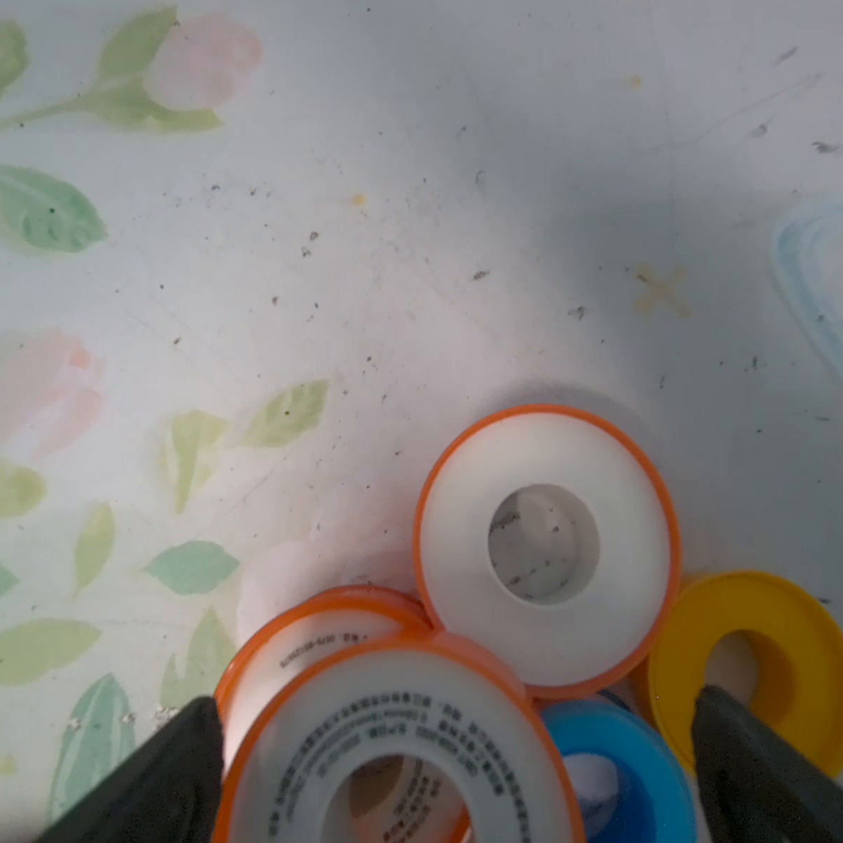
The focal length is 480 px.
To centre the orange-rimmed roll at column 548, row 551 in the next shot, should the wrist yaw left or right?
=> right
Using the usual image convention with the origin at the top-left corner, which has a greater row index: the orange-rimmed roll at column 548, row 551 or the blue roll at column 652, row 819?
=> the blue roll
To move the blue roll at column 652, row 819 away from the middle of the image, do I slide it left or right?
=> right
